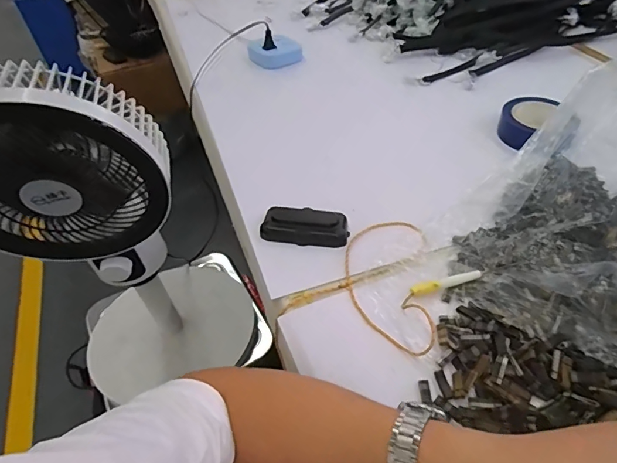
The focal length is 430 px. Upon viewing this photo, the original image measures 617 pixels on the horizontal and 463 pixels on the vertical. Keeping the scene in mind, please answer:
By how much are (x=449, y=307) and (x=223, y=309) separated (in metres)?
0.473

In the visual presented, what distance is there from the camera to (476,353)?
408 millimetres

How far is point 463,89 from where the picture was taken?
0.821 meters

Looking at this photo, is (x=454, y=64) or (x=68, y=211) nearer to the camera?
(x=68, y=211)

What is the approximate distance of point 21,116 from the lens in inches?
15.96

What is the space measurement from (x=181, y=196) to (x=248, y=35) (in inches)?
52.24

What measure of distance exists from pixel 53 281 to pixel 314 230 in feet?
4.135

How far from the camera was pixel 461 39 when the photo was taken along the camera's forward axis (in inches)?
36.22

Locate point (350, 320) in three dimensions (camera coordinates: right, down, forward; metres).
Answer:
(0.046, 0.096, 0.459)

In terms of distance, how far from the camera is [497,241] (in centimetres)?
50.1

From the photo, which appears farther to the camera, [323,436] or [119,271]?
[119,271]

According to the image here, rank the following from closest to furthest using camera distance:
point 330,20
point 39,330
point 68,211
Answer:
point 68,211 < point 330,20 < point 39,330

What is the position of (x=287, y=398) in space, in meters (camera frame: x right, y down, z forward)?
(-0.016, 0.139, 0.361)

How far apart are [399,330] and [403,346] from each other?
0.018m

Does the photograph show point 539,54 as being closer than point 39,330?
Yes

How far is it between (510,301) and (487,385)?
0.105 m

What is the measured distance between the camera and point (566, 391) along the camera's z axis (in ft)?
1.225

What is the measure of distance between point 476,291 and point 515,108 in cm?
38.8

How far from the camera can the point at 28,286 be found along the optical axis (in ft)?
4.769

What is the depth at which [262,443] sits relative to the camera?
35.1cm

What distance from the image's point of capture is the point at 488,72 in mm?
847

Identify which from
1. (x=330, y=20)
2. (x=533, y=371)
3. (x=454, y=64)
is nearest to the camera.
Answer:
(x=533, y=371)

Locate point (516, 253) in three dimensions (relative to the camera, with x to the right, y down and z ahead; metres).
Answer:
(0.242, 0.026, 0.482)
